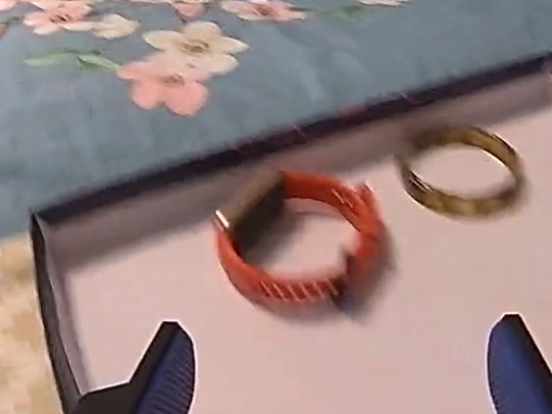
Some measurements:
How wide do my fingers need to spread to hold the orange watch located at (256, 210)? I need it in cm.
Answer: 6.8
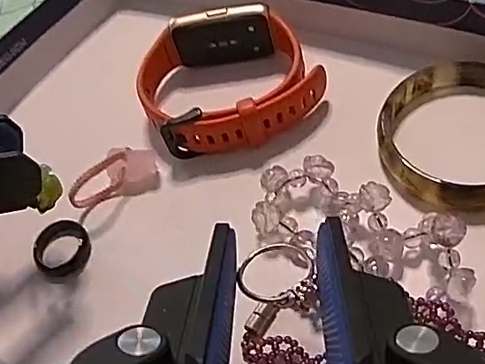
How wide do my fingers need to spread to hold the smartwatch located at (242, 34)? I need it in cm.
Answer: 6.5
